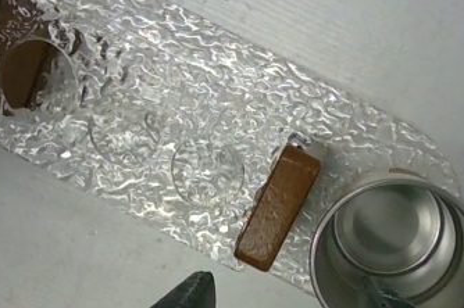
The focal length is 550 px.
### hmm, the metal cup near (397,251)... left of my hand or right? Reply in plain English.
Looks like right.

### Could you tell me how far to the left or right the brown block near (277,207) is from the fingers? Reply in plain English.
That's 0.5 centimeters to the left.

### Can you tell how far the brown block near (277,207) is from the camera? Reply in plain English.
Maybe 24.8 centimeters.

